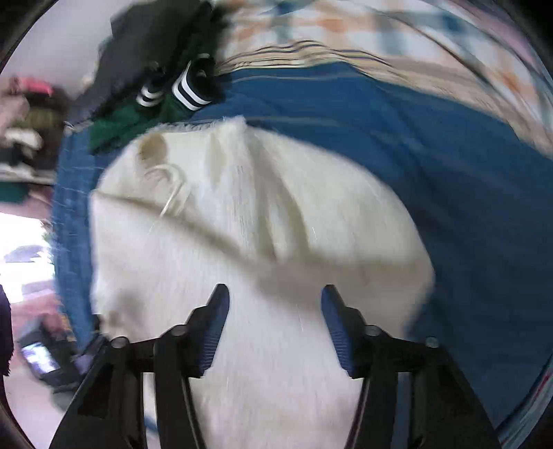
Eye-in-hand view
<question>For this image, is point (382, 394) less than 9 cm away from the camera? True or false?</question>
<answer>True.</answer>
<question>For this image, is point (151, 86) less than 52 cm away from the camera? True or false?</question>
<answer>True.</answer>
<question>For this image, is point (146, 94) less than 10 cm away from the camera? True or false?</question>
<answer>False.</answer>
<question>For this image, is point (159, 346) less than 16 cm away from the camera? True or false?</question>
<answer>True.</answer>
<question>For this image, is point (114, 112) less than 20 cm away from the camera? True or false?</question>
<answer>False.</answer>
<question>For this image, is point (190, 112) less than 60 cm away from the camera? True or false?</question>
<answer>True.</answer>
